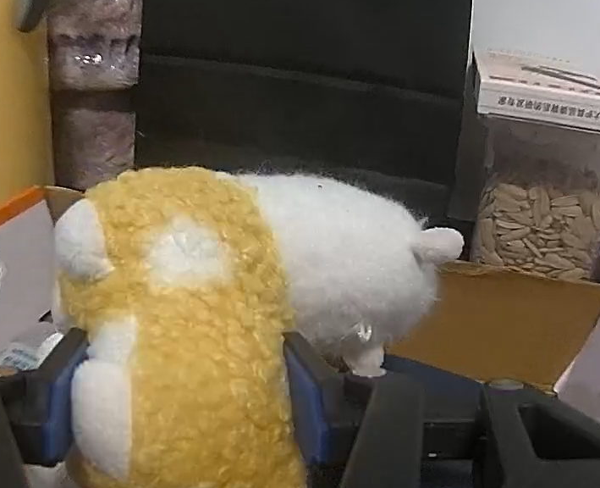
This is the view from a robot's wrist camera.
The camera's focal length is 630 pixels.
The photo places the spot at x=257, y=147 at a depth of 47 cm.
The segment joining the spot at x=80, y=137 and the spot at x=290, y=296 has a length of 42 cm.
Looking through the camera, the spot at x=200, y=263 is about 14 cm away.
Measured from the camera, the spot at x=288, y=88 is 45 cm away.
From the viewpoint of this photo, the spot at x=80, y=137 is 51 cm away.
Checking the spot at x=431, y=109 against the spot at x=514, y=374, the farther from the camera turns out to be the spot at x=431, y=109.
The segment joining the spot at x=514, y=374 and the spot at x=288, y=88 has a length of 25 cm.
The segment joining the spot at x=200, y=263 and the spot at x=257, y=147 has a length of 34 cm.
